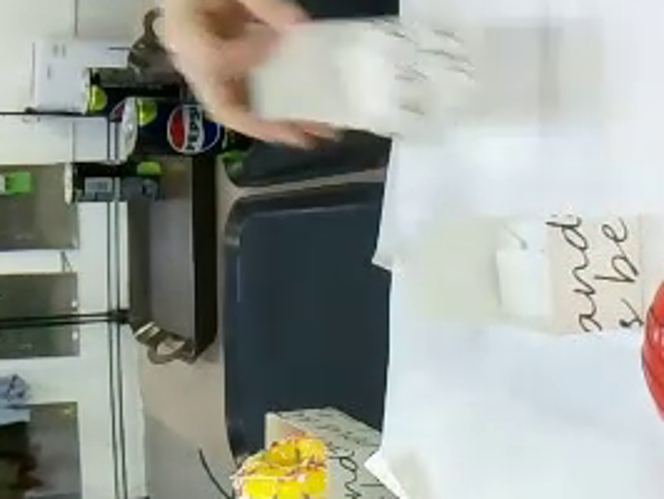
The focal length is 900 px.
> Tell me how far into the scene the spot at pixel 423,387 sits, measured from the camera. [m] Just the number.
0.50
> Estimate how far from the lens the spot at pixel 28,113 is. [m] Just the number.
3.72
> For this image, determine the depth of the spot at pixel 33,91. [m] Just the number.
3.72
